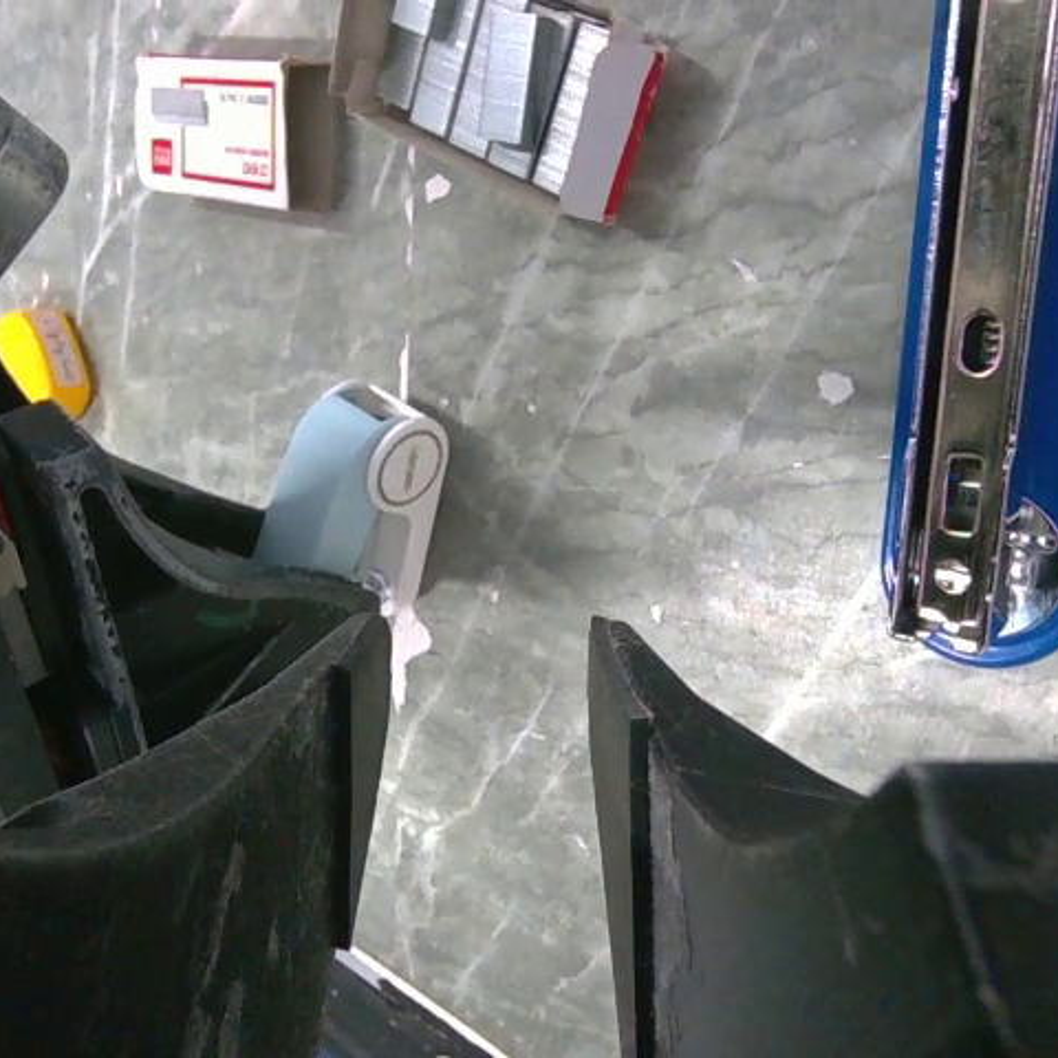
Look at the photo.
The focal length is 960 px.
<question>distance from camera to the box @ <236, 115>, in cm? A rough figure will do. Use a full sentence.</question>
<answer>The box @ <236, 115> lies at roughly 26 cm from the camera.</answer>
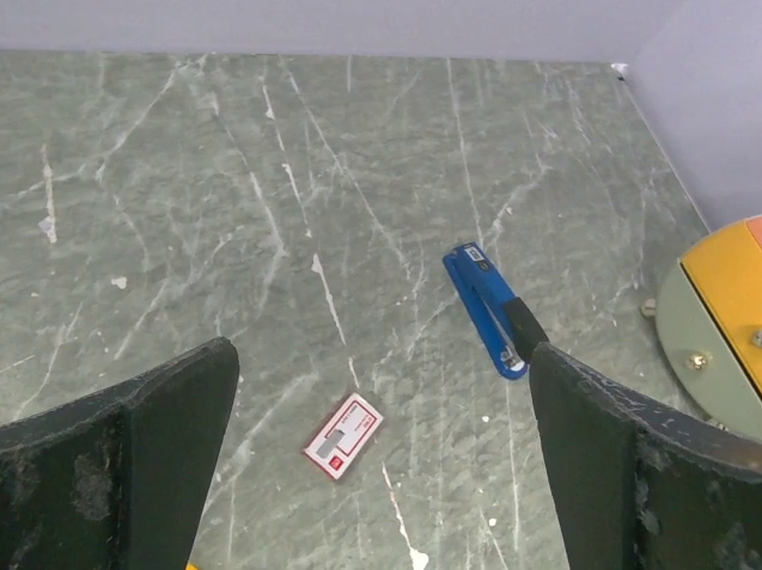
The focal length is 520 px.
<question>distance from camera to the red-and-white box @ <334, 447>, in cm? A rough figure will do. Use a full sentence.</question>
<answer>The red-and-white box @ <334, 447> lies at roughly 44 cm from the camera.</answer>
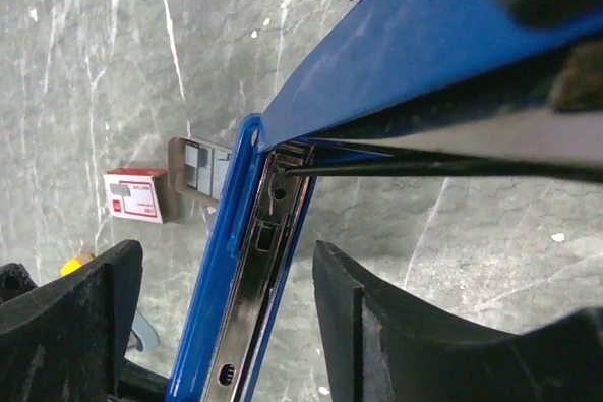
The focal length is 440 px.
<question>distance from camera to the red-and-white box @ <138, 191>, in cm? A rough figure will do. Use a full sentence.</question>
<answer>The red-and-white box @ <138, 191> lies at roughly 34 cm from the camera.</answer>
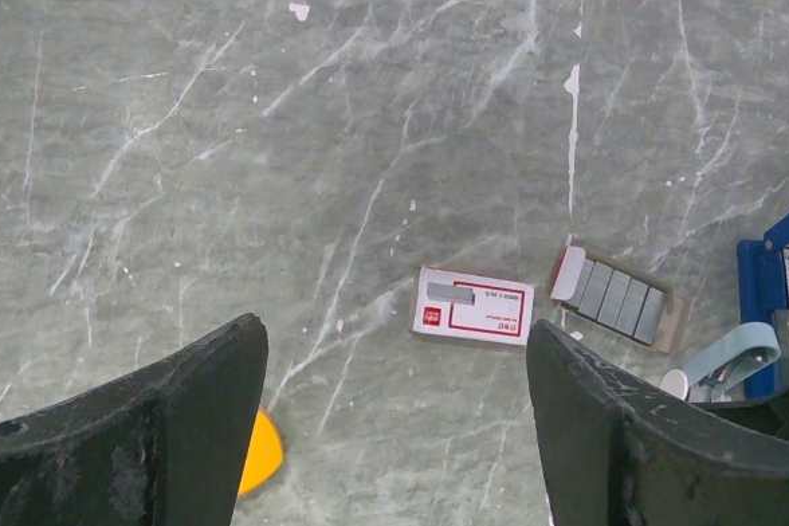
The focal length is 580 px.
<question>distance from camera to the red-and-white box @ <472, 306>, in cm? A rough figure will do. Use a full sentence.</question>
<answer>The red-and-white box @ <472, 306> lies at roughly 33 cm from the camera.</answer>
